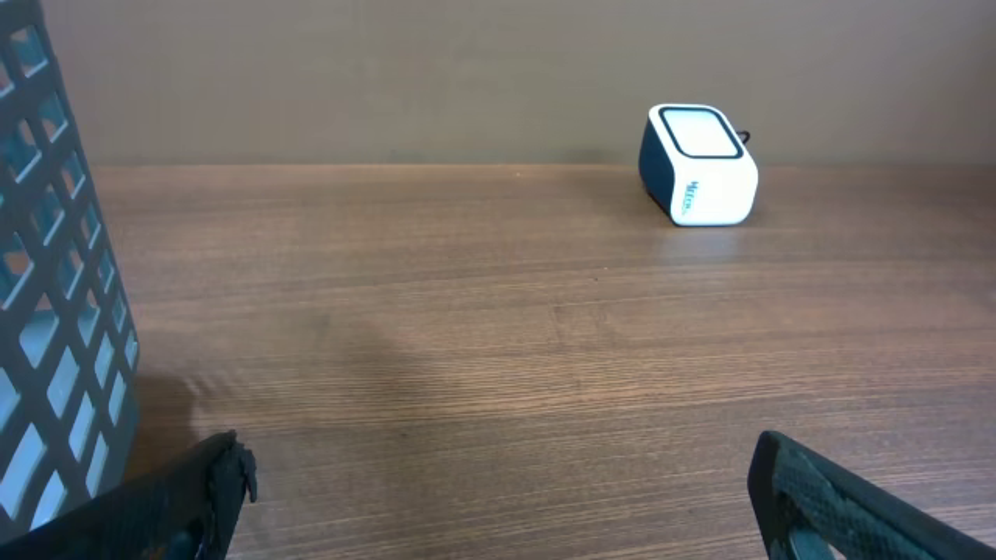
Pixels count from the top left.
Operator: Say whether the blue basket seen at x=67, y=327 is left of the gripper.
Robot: yep
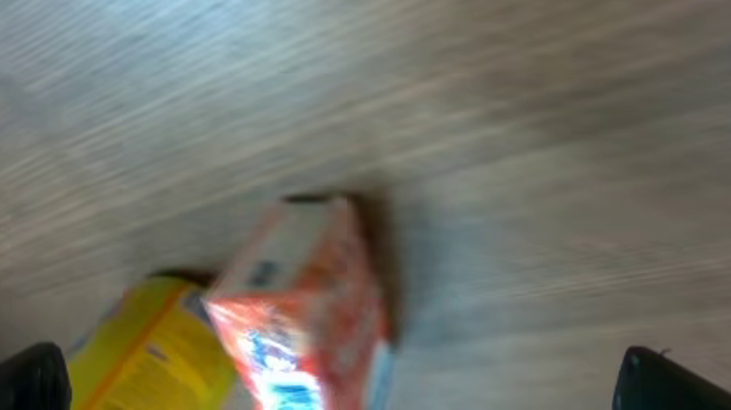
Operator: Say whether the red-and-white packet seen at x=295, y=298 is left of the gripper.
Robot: yep
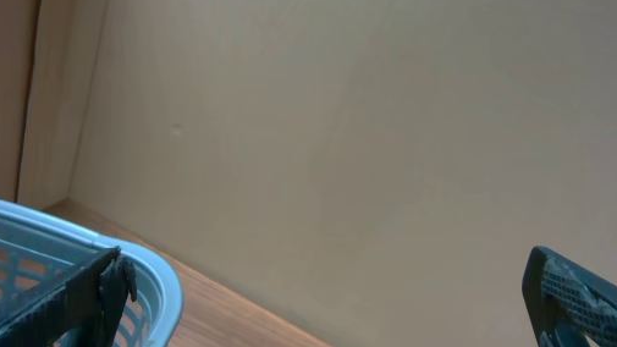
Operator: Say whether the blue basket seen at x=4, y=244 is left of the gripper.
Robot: yep
